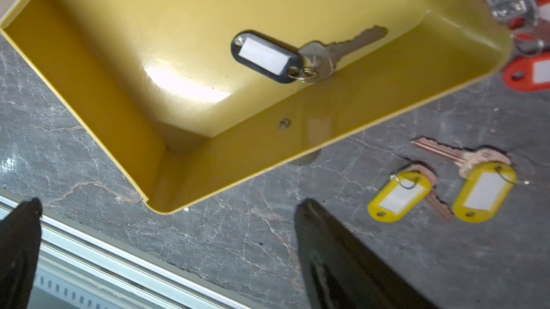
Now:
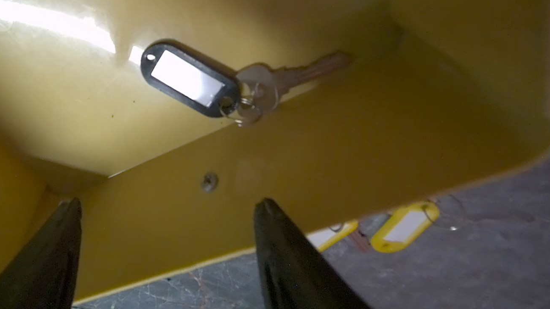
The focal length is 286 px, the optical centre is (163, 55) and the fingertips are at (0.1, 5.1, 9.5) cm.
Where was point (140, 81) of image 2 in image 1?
[231, 60]
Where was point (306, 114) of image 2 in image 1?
[354, 73]
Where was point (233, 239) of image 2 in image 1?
[301, 148]
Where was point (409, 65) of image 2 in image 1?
[429, 30]
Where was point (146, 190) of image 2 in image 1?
[239, 138]
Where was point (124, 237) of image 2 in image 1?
[227, 164]
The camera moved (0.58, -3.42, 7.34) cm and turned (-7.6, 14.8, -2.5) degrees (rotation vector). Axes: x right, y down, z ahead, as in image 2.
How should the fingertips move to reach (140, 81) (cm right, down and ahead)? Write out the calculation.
In image 1: (231, 60)
Lens distortion: small
Corrected for the turn = (231, 60) rotated by (7.6, -14.8, 2.5) degrees = (157, 23)
Parallax in y = 23 - 81 = -58 px
Pixels from centre = 23 - 55 = -32 px
Depth = (focal length * move down - pixels from centre * move ahead) / parallax = (286 * (-3.42) - (-32) * 7.34) / (-58) = (-978.12 - (-234.88)) / (-58) = -743.24 / (-58) = 12.8 cm
Right of the camera = (x - centre x) * depth / focal length = (140 - 163) * 12.8 / 286 = -1.0 cm
Down from the camera = (y - centre y) * depth / focal length = (81 - 55) * 12.8 / 286 = 1.2 cm
From the fingertips = (right, down, depth) - fingertips = (-1.0, 1.2, 12.8) - (0.1, 5.1, 9.5) = (-1.1, -3.9, 3.3) cm
Between the fingers? no
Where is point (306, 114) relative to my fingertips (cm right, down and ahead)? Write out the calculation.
In image 1: (354, 73)
Lens distortion: small
Corrected for the turn = (354, 73) rotated by (7.6, -14.8, 2.5) degrees = (261, 41)
Parallax in y = 41 - 114 = -73 px
Pixels from centre = 41 - 55 = -14 px
Depth = (focal length * move down - pixels from centre * move ahead) / parallax = (286 * (-3.42) - (-14) * 7.34) / (-73) = (-978.12 - (-102.76)) / (-73) = -875.36 / (-73) = 12.0 cm
Right of the camera: about 6.0 cm
Down from the camera: about 2.3 cm
From the fingertips = (right, down, depth) - fingertips = (6.0, 2.3, 12.0) - (0.1, 5.1, 9.5) = (5.9, -2.8, 2.5) cm
Between the fingers? no
